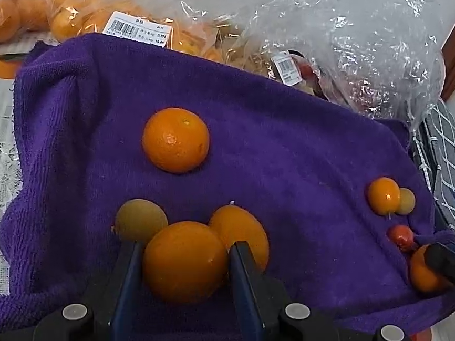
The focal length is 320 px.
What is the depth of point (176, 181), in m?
0.193
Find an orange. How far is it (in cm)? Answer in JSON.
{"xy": [185, 264], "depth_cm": 10.9}
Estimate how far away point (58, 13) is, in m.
0.255
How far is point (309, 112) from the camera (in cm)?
28.3
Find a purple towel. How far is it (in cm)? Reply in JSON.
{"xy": [293, 157], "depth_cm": 25.7}
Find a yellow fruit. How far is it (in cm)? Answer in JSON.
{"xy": [138, 219], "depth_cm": 14.3}
